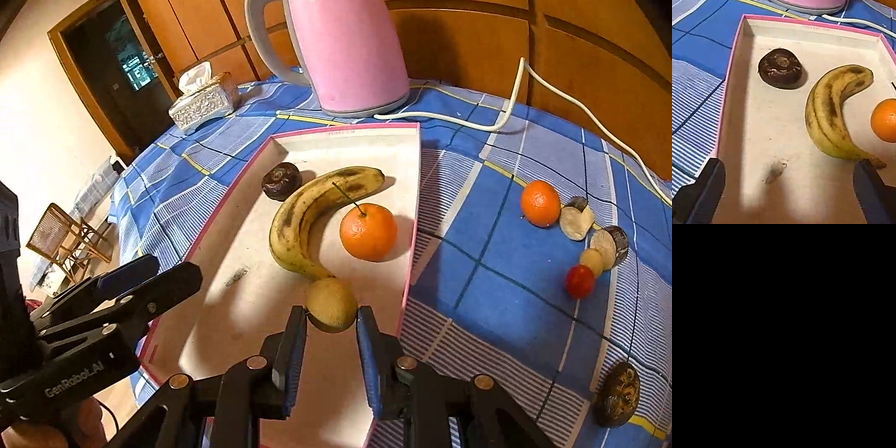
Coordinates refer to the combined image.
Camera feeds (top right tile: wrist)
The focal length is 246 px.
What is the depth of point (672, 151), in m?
0.18
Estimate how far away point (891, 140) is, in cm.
21.1
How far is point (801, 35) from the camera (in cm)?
30.3
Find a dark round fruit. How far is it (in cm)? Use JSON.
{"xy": [780, 68], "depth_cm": 23.2}
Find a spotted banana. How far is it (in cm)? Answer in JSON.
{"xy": [830, 110], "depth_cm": 20.3}
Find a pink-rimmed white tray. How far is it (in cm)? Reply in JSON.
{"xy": [750, 66], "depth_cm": 26.0}
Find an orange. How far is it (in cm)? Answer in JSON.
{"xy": [891, 119], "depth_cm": 20.3}
